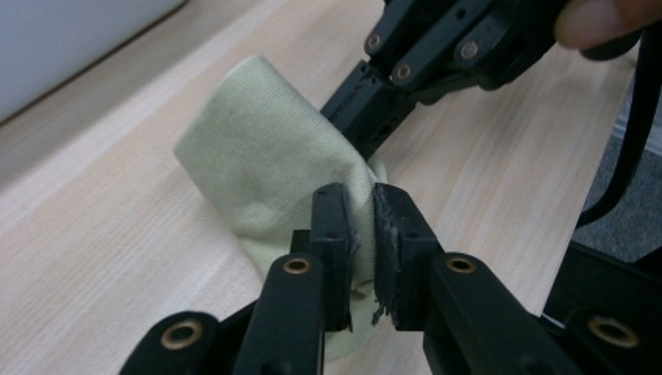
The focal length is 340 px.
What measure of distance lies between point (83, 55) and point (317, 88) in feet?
0.384

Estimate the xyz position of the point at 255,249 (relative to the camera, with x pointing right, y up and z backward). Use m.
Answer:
(-0.026, -0.021, -0.116)

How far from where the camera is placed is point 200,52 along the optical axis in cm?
18.8

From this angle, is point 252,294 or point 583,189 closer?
point 252,294

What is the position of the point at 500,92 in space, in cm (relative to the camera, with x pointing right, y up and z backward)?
(9.1, 5.1, -18.2)

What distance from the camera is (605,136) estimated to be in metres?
0.170

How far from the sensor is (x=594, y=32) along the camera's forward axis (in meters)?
0.089

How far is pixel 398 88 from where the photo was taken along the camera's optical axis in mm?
117

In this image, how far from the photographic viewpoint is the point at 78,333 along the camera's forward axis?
12.1cm

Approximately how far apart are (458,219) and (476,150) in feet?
0.128

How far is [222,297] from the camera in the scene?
0.129 meters

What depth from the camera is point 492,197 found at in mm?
152

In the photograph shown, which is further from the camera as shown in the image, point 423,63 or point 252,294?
point 252,294

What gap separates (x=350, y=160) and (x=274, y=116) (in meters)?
0.024

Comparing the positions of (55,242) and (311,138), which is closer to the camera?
(311,138)

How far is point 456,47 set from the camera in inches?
3.99

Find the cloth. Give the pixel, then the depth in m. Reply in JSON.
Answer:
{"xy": [274, 157], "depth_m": 0.094}

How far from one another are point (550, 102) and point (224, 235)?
7.03 inches
